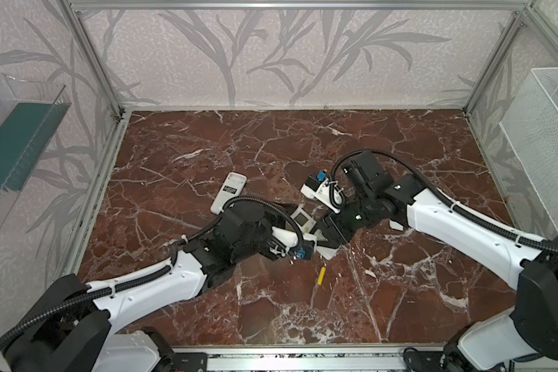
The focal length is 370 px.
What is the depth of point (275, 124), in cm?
121.4
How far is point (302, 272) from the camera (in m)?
0.90
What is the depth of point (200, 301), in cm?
85.2
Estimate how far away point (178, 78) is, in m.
1.20
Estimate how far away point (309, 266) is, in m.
0.91
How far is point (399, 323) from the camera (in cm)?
82.6
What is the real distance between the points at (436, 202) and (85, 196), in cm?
96.8
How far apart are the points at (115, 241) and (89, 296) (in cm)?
54.8
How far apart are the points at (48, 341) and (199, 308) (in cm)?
43.1
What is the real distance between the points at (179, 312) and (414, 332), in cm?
52.7
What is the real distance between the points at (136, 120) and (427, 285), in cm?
98.7
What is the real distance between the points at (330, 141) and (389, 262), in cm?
40.8
